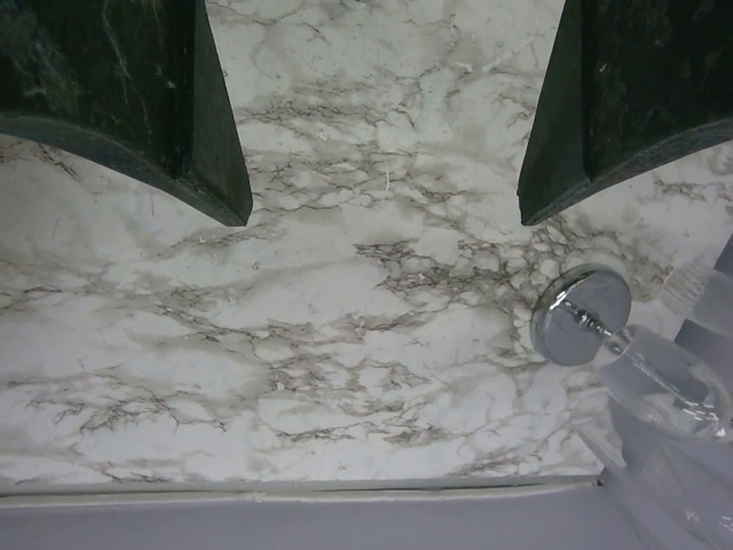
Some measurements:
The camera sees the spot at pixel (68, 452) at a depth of 47.5 centimeters.
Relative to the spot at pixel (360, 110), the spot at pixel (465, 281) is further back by 10.9 centimeters.
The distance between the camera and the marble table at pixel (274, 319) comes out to 48.3 centimeters.
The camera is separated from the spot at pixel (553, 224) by 53.9 centimeters.
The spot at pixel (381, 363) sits 54.6 centimeters from the camera.
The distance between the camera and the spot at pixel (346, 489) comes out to 61.4 centimeters.
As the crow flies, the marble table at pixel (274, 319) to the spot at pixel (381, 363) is 14.7 centimeters.
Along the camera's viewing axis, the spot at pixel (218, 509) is 55.7 centimeters out.
